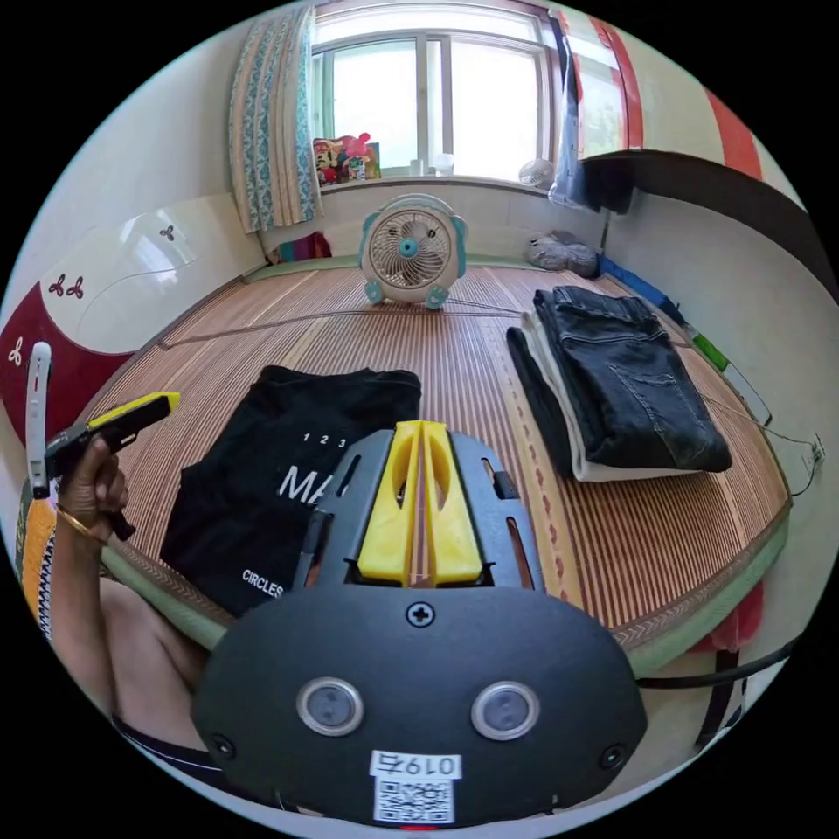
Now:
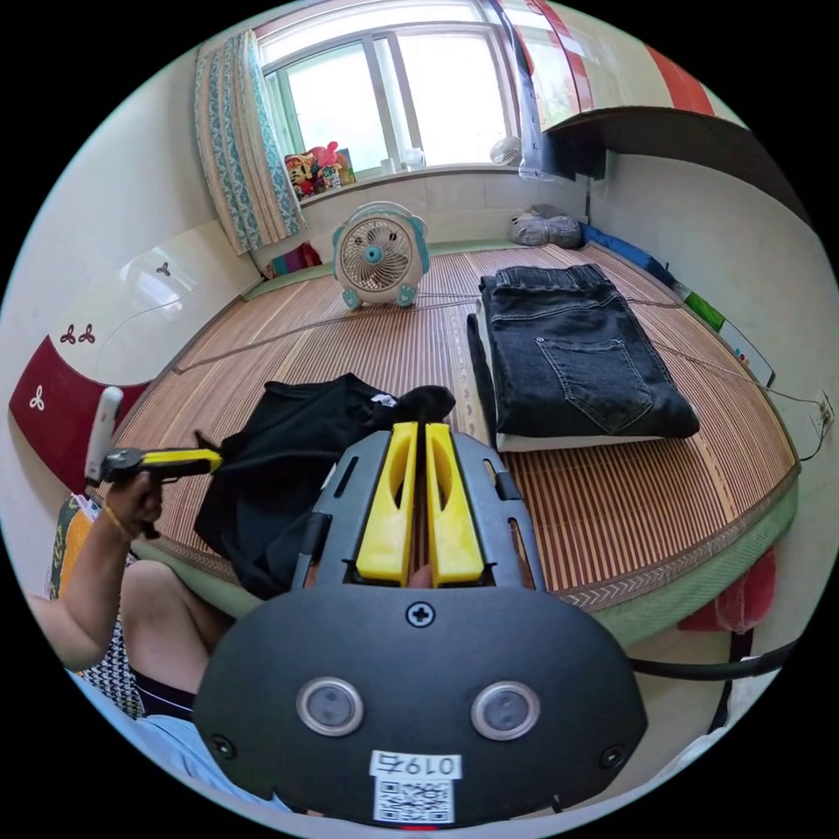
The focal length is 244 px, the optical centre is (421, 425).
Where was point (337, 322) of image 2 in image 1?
[356, 314]
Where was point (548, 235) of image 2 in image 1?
[567, 261]
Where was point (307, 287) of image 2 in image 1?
[316, 277]
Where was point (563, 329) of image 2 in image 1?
[623, 357]
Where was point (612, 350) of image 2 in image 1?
[667, 385]
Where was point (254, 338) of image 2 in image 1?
[255, 321]
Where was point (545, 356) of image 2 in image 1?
[624, 384]
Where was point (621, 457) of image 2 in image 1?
[666, 489]
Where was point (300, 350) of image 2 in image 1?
[312, 340]
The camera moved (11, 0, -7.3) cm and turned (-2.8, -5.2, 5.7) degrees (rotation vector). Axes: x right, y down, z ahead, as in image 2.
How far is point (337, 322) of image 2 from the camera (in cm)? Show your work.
Same point in image 1: (356, 314)
Lens distortion: too large to triangulate
Estimated depth ~ 72.5 cm
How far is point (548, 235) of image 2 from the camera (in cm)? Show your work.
Same point in image 1: (567, 261)
Lens distortion: too large to triangulate
Estimated depth ~ 101.5 cm
